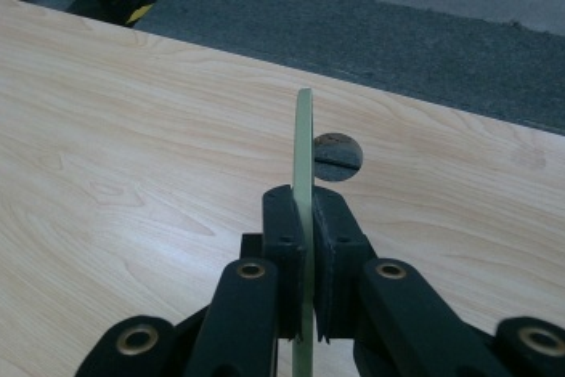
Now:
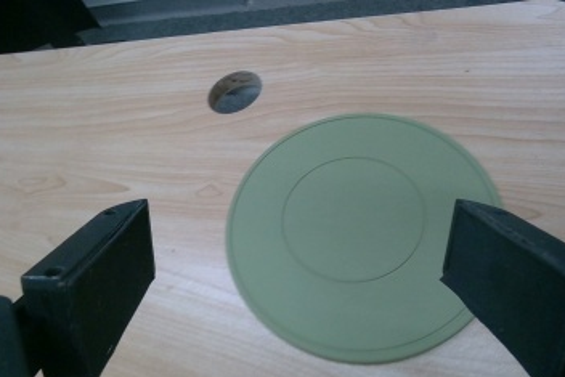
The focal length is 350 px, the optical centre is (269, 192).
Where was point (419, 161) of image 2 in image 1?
[513, 301]
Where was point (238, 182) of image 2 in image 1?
hidden
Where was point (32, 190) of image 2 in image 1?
[106, 200]
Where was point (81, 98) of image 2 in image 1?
[161, 104]
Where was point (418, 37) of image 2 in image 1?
[526, 158]
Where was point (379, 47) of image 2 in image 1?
[487, 156]
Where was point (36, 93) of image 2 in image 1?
[109, 79]
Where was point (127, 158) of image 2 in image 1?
[214, 196]
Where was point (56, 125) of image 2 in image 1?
[134, 129]
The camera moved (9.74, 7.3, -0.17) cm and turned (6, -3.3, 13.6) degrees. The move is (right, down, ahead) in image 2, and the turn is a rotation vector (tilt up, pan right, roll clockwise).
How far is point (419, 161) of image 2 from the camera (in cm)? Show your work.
Match in image 1: (513, 301)
Lens distortion: small
Without the rotation = (513, 301) rotated by (-6, 3.3, -13.6) degrees = (578, 280)
Disparity in x = 578 - 419 = 159 px
Pixels from centre = 578 - 269 = 309 px
Depth = (focal length * move right - pixels from centre * move ahead) / disparity = (350 * 9.74 - 309 * (-0.17)) / 159 = (3409 - (-52.53)) / 159 = 3461.53 / 159 = 21.8 cm
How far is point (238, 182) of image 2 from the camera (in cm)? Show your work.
Match in image 1: hidden, so can't triangulate
Depth: about 25.2 cm
